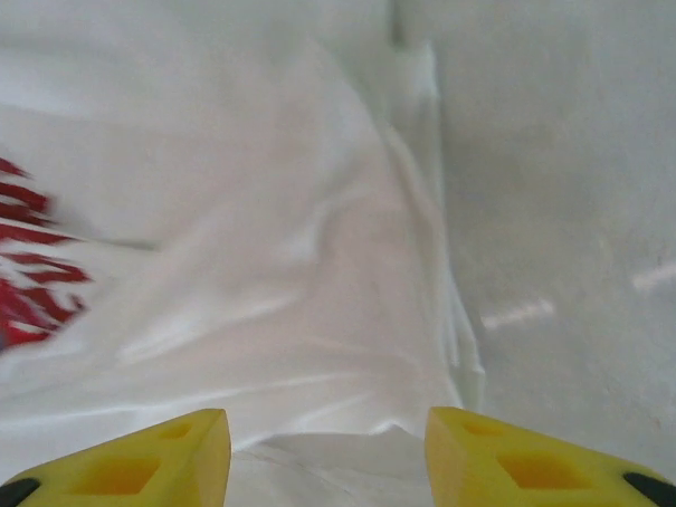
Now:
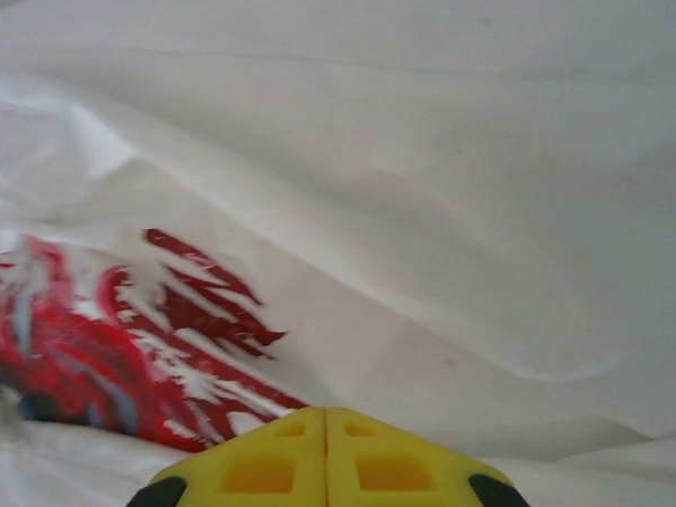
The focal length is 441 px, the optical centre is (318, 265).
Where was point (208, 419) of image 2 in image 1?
[39, 305]
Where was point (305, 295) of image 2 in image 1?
[54, 153]
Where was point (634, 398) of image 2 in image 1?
[260, 127]
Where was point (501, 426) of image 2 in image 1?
[206, 199]
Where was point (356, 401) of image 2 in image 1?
[122, 232]
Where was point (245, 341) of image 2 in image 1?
[30, 213]
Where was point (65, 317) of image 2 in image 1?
out of view
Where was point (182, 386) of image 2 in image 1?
[11, 283]
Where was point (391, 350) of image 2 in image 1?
[121, 171]
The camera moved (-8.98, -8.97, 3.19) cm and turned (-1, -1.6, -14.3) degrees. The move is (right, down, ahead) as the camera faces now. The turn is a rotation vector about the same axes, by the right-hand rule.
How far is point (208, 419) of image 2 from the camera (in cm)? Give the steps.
Same point in image 1: (39, 305)
Lens distortion: small
Without the rotation = (39, 305) rotated by (1, 1.6, 14.3) degrees = (56, 229)
Shift in y = 229 − 419 = -190 px
Pixels from centre = 229 − 265 = -36 px
Depth = (focal length × move down − pixels from centre × move ahead) / shift = (441 × (-8.97) − (-36) × 3.19) / (-190) = (-3955.77 − (-114.84)) / (-190) = -3840.93 / (-190) = 20.2 cm
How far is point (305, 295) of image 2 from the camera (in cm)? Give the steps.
Same point in image 1: (54, 153)
Lens distortion: small
Without the rotation = (54, 153) rotated by (1, 1.6, 14.3) degrees = (105, 87)
Shift in y = 87 − 295 = -208 px
Pixels from centre = 87 − 265 = -178 px
Depth = (focal length × move down − pixels from centre × move ahead) / shift = (441 × (-8.97) − (-178) × 3.19) / (-208) = (-3955.77 − (-567.82)) / (-208) = -3387.95 / (-208) = 16.3 cm
